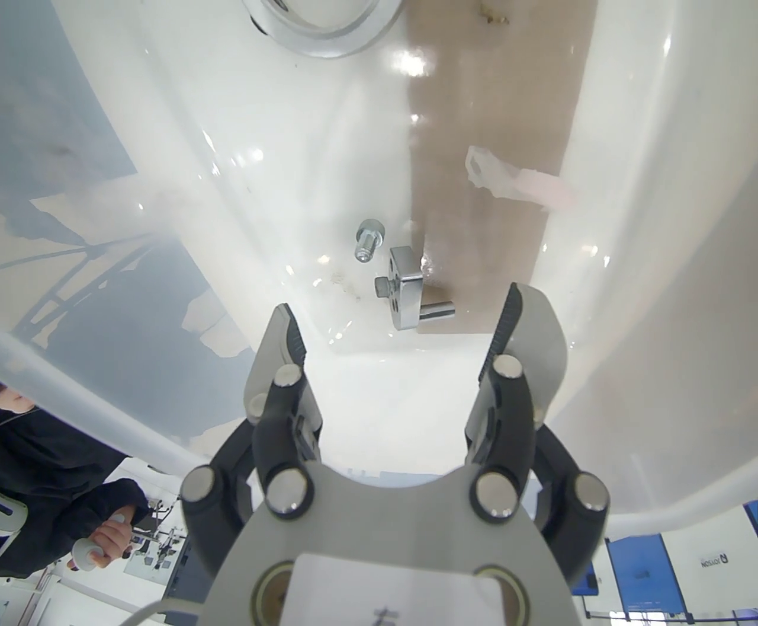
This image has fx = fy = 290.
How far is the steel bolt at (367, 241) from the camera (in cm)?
13.5
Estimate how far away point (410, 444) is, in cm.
31.3
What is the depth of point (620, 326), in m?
0.161
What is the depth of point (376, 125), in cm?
10.4
